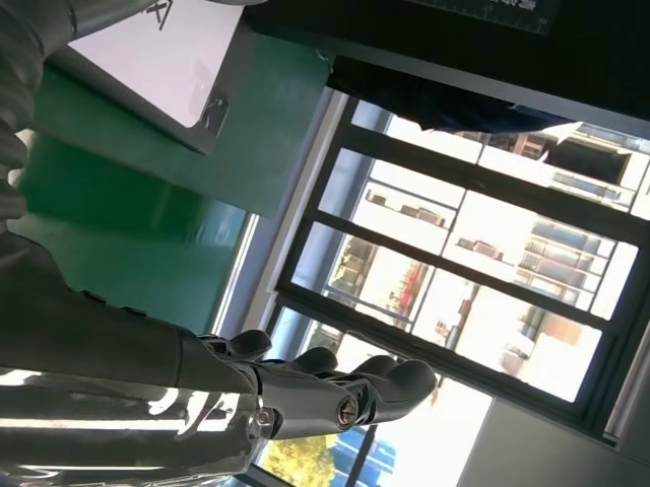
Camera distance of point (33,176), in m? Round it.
0.36 m
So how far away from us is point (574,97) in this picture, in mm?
345 mm
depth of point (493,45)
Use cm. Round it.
37 cm
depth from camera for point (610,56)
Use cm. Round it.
34 cm
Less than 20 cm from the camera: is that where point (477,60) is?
nope
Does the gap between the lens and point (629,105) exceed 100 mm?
yep
